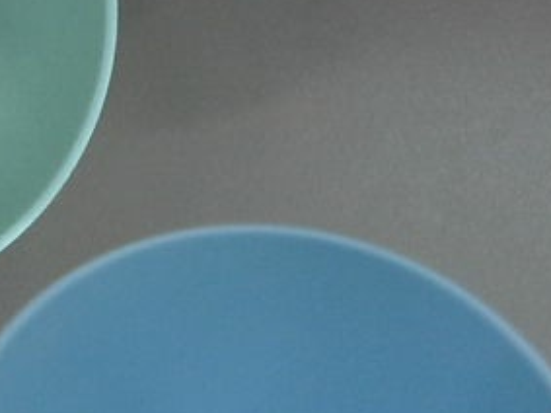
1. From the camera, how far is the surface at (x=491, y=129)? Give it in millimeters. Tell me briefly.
From where the picture was taken, the surface at (x=491, y=129) is about 294 mm away.
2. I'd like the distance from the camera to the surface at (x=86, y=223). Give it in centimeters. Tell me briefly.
The surface at (x=86, y=223) lies at roughly 25.4 cm from the camera.
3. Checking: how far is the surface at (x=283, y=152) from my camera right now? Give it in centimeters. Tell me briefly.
The surface at (x=283, y=152) sits 27.0 cm from the camera.
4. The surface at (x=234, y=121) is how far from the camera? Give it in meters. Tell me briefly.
The estimated depth of the surface at (x=234, y=121) from the camera is 0.262 m.
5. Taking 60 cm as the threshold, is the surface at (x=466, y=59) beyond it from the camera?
No
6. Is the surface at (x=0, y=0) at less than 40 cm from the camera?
Yes
